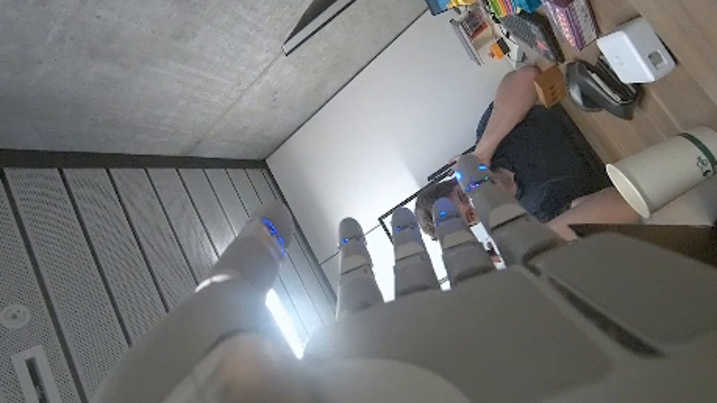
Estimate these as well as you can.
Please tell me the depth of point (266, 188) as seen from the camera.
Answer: About 2540 mm from the camera.
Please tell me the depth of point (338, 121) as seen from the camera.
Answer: About 2467 mm from the camera.
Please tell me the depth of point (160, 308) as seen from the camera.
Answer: About 1402 mm from the camera.
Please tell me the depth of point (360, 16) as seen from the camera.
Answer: About 1865 mm from the camera.
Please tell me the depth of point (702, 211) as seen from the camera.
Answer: About 664 mm from the camera.
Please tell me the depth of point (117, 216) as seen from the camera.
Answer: About 1442 mm from the camera.
